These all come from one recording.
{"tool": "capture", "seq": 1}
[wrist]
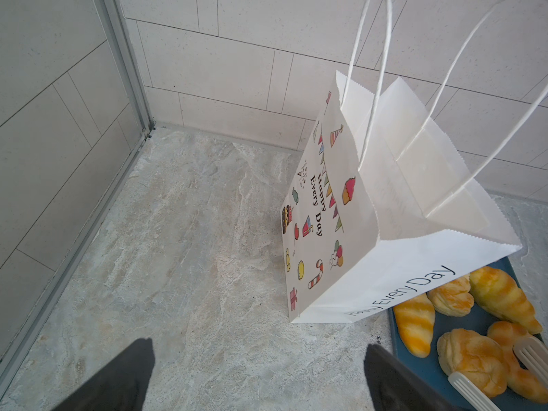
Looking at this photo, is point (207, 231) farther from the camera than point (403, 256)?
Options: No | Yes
Yes
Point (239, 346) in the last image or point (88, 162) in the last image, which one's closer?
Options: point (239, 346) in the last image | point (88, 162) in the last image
point (239, 346) in the last image
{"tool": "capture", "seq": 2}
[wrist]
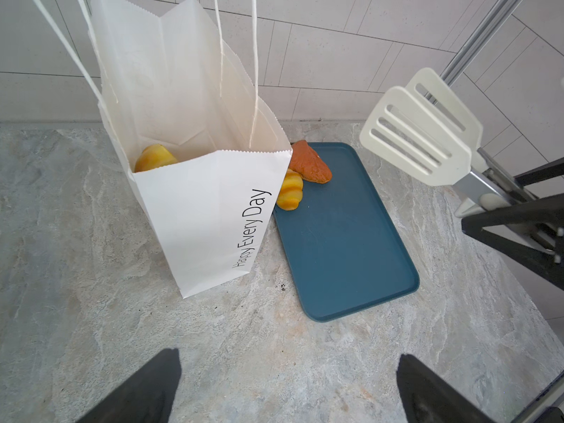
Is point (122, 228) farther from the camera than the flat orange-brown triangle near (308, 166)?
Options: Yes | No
No
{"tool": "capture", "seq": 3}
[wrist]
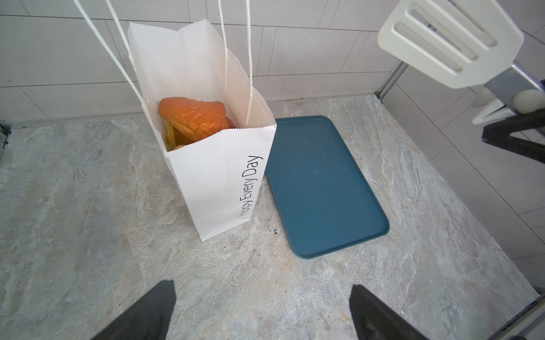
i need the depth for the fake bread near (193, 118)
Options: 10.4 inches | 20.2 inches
10.4 inches
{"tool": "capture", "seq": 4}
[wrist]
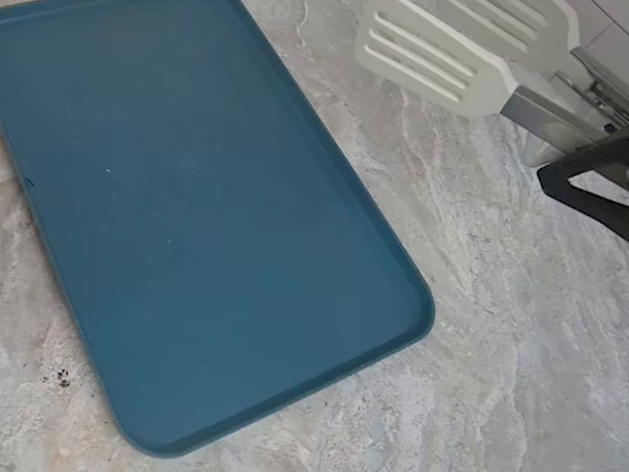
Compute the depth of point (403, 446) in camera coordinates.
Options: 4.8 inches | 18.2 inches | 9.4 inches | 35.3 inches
18.2 inches
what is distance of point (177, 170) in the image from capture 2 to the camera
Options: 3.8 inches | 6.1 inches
6.1 inches
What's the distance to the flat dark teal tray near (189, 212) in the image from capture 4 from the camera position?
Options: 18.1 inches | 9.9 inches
18.1 inches
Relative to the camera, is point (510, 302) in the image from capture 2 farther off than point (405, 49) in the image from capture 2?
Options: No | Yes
No
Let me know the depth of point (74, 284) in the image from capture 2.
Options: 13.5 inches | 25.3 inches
13.5 inches
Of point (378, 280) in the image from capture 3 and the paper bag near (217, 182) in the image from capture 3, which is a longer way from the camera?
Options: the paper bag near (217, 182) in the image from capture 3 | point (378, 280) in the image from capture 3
point (378, 280) in the image from capture 3
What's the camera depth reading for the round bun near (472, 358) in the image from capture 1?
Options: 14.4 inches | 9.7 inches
14.4 inches
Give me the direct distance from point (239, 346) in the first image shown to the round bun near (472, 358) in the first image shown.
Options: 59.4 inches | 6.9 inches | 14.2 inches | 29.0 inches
14.2 inches
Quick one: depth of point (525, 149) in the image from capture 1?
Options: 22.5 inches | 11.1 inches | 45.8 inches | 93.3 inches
22.5 inches
